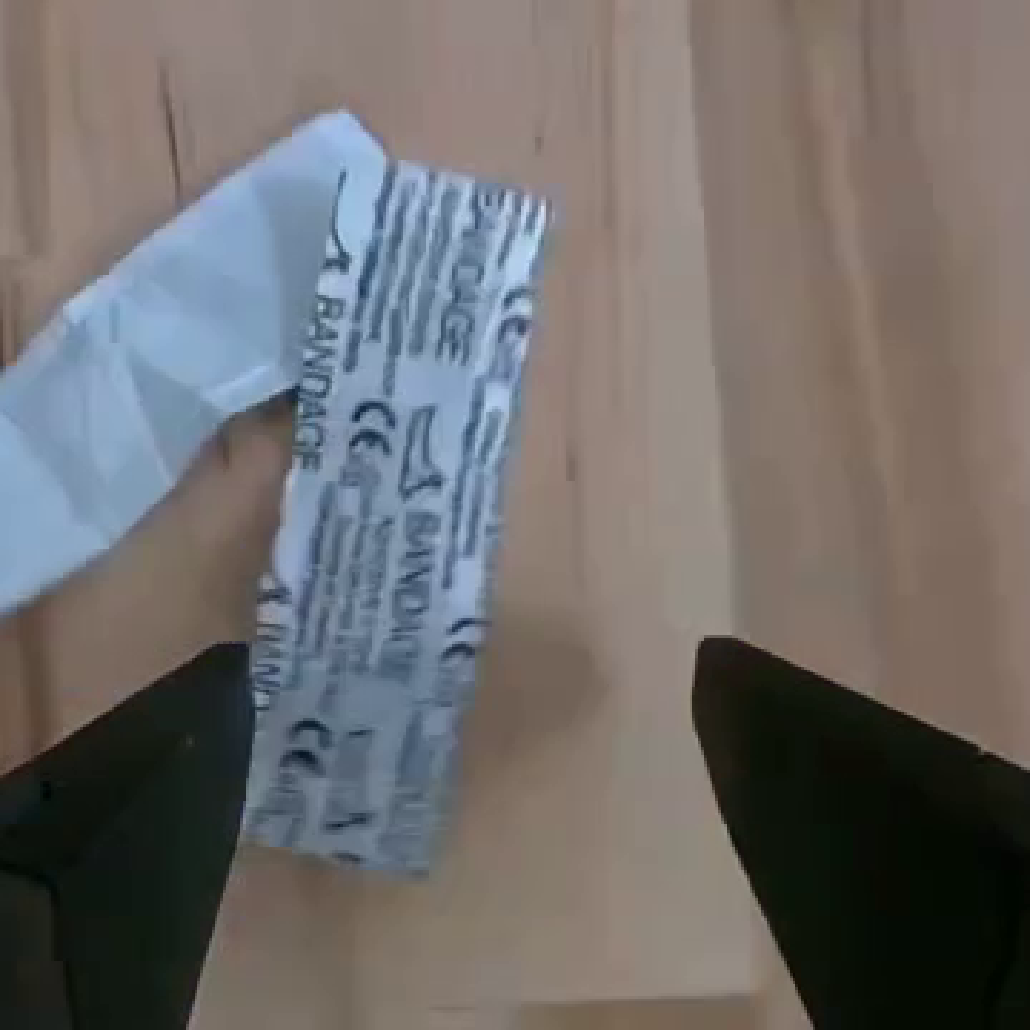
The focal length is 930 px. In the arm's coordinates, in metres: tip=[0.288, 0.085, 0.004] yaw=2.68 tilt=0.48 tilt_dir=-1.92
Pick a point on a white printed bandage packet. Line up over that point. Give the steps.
White printed bandage packet: pixel (367, 645)
Going straight down, the gripper lands at: (489, 668)
Offset right in the picture ~ -0.016 m
Offset up in the picture ~ 0.003 m
Picture right, in the arm's axes = (cos(yaw), sin(yaw)) = (cos(2.68), sin(2.68)) = (-0.895, 0.445)
Picture up, in the arm's axes = (-sin(yaw), cos(yaw)) = (-0.445, -0.895)
Move = offset right * picture right + offset up * picture up = -0.016 * (-0.895, 0.445) + 0.003 * (-0.445, -0.895) = (0.013, -0.010) m
New position = tip + move = (0.288, 0.085) + (0.013, -0.010) = (0.301, 0.075) m
Length of the move = sqrt(0.013**2 + (-0.010)**2) = 0.016 m
Lined up before moving (within 0.02 m)? 0.016 < 0.02, so yes
